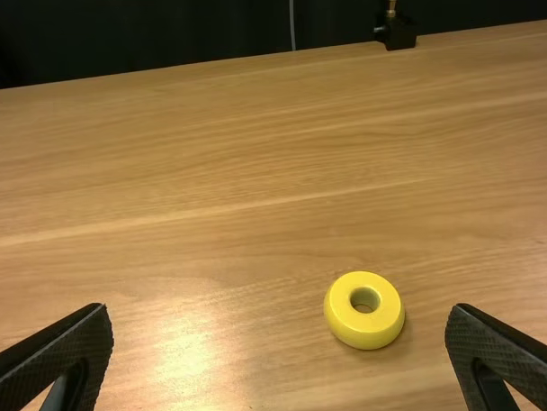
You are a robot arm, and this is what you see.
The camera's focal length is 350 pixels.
| the point at <194, 163> camera distance | 36cm |
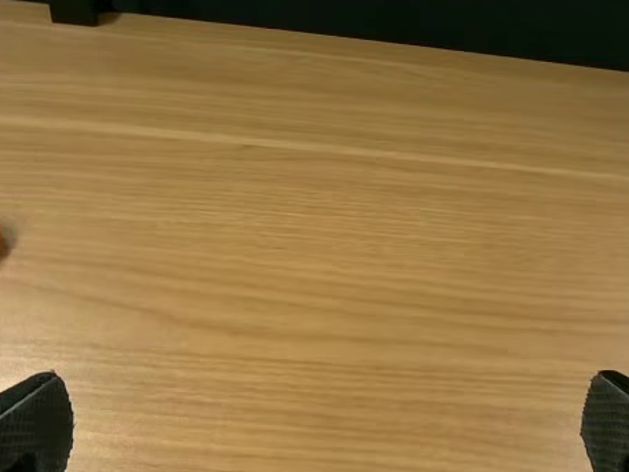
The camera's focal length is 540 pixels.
| the point at <625, 445> camera distance | 8cm |
